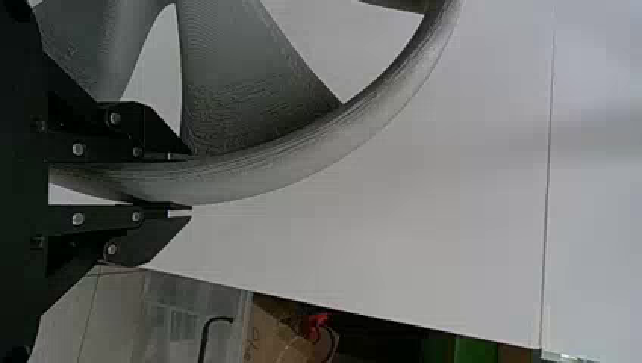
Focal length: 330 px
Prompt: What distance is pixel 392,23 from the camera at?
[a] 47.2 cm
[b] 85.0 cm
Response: a

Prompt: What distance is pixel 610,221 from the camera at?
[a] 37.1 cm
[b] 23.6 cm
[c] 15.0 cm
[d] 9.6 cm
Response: a

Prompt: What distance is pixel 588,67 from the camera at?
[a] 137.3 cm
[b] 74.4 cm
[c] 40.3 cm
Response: c

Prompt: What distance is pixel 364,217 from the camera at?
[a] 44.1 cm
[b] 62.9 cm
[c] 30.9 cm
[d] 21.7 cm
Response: a

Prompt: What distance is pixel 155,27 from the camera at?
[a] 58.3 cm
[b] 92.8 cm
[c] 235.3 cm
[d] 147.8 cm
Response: a

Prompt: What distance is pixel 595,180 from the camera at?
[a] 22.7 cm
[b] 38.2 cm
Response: b

